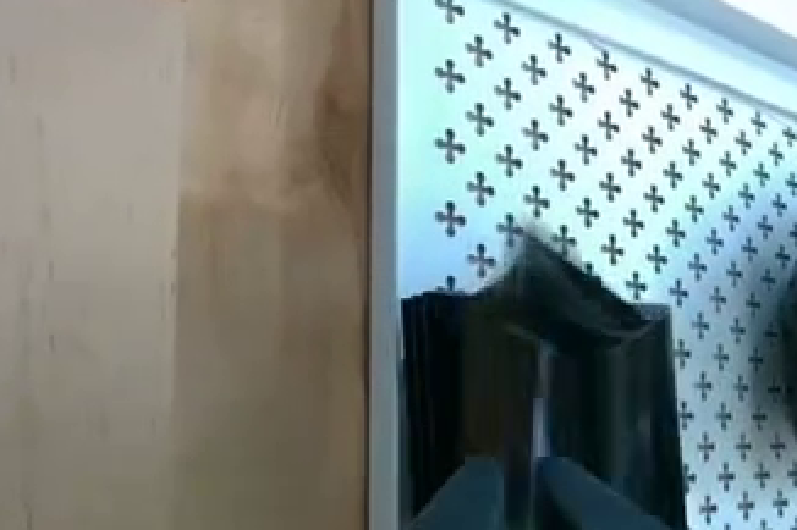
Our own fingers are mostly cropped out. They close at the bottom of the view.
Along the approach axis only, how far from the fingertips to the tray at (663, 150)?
Roughly 5 inches.
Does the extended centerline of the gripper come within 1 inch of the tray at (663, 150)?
No
